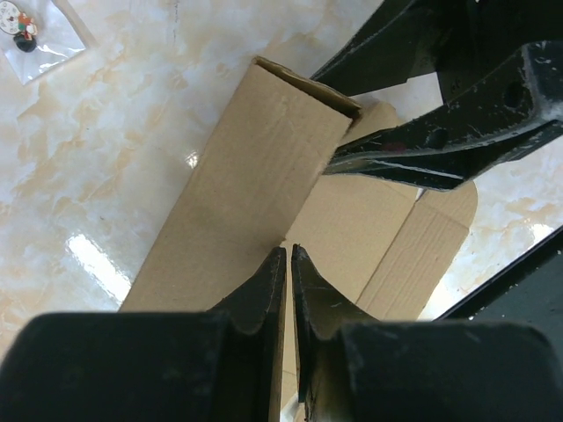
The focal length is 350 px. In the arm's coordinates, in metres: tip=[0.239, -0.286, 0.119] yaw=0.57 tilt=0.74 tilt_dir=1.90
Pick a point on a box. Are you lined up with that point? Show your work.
Box: at (383, 241)
Where the gripper would land if lowered straight down: (259, 216)
Error right in the picture ≈ 0.098 m
Error up in the picture ≈ -0.023 m
Picture right, in the arm's axes = (cos(yaw), sin(yaw)) = (cos(0.57), sin(0.57)) = (0.842, 0.540)
Picture up, in the arm's axes = (-sin(yaw), cos(yaw)) = (-0.540, 0.842)
Move = error right · picture right + error up · picture up = 0.098 · (0.842, 0.540) + (-0.023) · (-0.540, 0.842) = (0.095, 0.034) m
New position = tip + move = (0.239, -0.286) + (0.095, 0.034) = (0.334, -0.252) m
Distance to move = √(0.095² + 0.034²) = 0.101 m
Lined up (within 0.02 m)? 0.101 ≥ 0.02, so no
